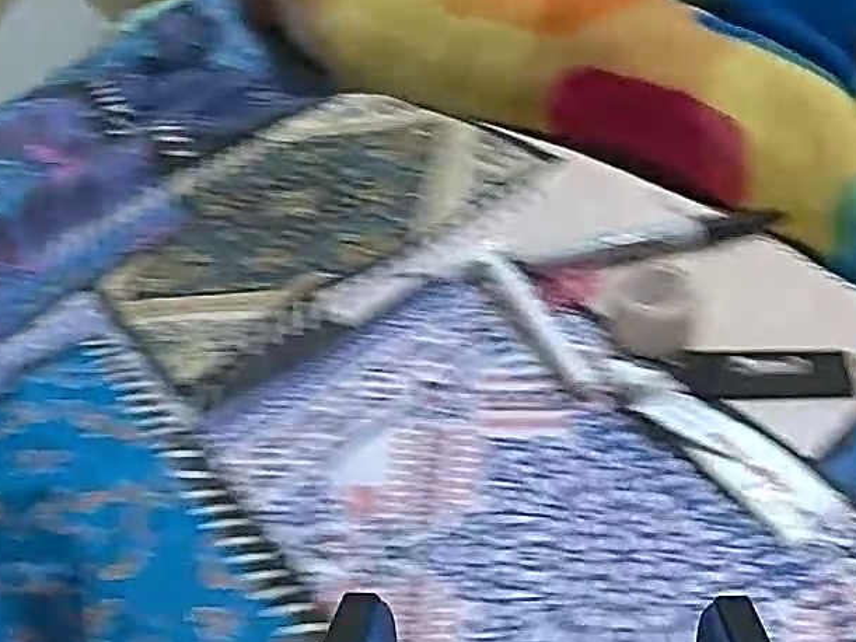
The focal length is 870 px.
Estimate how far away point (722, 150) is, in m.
0.46
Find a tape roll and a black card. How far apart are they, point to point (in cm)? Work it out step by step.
Tape roll: at (650, 300), depth ~ 36.5 cm
Black card: at (713, 370), depth ~ 35.2 cm
Difference in the image plane ~ 3.9 cm
Depth difference = 36.5 - 35.2 = 1.3 cm
Straight-line distance = sqrt(difference in the image plane**2 + depth difference**2) = sqrt(3.9**2 + 1.3**2) = 4.1 cm
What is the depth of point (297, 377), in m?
0.37
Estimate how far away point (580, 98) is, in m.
0.50
